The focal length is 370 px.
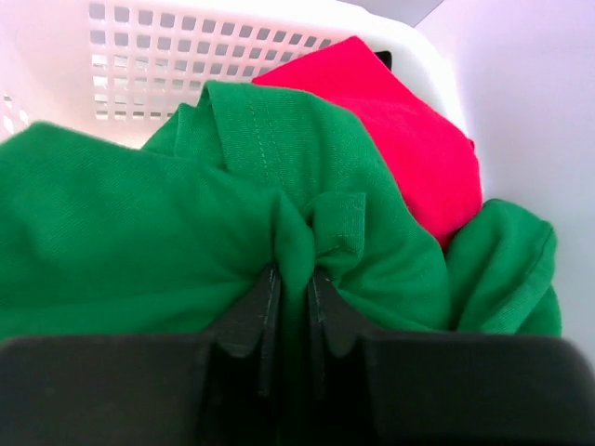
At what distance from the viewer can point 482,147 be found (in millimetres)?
248

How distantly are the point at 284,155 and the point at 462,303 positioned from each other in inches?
4.07

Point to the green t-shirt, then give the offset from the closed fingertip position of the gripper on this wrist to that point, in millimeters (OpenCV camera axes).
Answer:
[168,204], offset (-40, -26, -33)

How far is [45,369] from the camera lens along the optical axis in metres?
0.032

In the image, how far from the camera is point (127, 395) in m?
0.030

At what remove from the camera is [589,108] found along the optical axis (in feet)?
0.637

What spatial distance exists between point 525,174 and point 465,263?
0.097 metres

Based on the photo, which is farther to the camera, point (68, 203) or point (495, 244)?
point (495, 244)

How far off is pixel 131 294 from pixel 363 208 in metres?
0.079

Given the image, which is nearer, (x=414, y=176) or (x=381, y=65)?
(x=414, y=176)

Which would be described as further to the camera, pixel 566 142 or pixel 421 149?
pixel 566 142

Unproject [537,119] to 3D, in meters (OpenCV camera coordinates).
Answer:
(0.146, -0.061, 0.217)

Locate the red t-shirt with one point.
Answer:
(410,121)

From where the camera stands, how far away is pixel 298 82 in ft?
0.676

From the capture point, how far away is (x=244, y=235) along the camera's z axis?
0.121 meters

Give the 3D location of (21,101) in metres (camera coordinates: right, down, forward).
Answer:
(-0.114, -0.050, 0.152)

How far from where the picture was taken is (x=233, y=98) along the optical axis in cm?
13.8

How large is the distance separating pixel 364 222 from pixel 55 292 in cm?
9.7

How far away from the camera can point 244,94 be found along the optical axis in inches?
5.49

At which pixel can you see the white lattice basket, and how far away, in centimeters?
[186, 37], 19.1 centimeters
